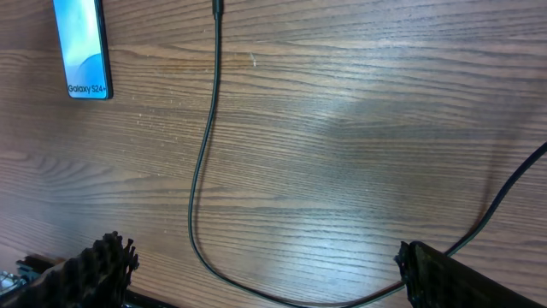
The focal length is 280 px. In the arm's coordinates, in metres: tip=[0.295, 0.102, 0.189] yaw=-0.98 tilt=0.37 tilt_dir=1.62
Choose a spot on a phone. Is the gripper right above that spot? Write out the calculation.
Phone: at (79, 13)
Where the gripper would land: (334, 142)
Gap right in the picture ≈ -0.316 m
Gap up in the picture ≈ 0.142 m
Picture right, in the arm's axes = (cos(yaw), sin(yaw)) = (cos(-0.98), sin(-0.98)) = (0.557, -0.830)
Picture up, in the arm's axes = (-sin(yaw), cos(yaw)) = (0.830, 0.557)
Move = gap right · picture right + gap up · picture up = -0.316 · (0.557, -0.830) + 0.142 · (0.830, 0.557) = (-0.058, 0.341) m
Target = tip + move = (0.295, 0.102) + (-0.058, 0.341) = (0.237, 0.443) m
Distance to move = √((-0.058)² + 0.341²) = 0.346 m
Lined up (within 0.02 m)? 0.346 ≥ 0.02, so no
